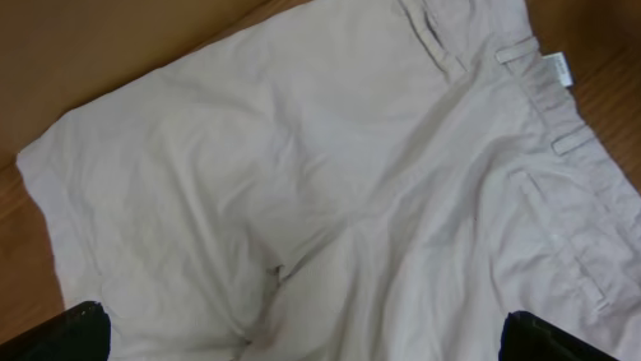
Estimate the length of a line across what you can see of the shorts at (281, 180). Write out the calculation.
Actual size ≈ 59.8 cm
Edge pixels: (26, 183), (623, 176)
Size in the image = √((623 − 26)² + (183 − 176)²) = 597 px
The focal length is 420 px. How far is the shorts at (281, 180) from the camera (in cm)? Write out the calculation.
Depth = focal length × actual size / size in the image = 420 × 59.8 / 597 = 42.1 cm
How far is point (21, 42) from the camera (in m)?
0.308
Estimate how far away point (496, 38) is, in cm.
43.4
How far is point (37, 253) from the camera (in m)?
0.408
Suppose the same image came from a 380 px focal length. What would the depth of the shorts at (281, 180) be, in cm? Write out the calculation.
Depth = focal length × actual size / size in the image = 380 × 59.8 / 597 = 38.1 cm
